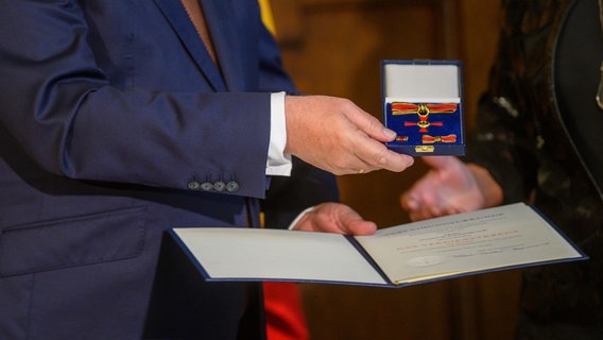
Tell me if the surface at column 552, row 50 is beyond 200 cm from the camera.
No
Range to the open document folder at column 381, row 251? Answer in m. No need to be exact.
1.42 m
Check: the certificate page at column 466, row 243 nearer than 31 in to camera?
No
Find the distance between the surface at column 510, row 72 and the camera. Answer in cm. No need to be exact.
167 cm
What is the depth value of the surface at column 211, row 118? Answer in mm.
1334 mm
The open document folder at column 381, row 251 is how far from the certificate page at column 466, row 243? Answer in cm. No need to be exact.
10 cm
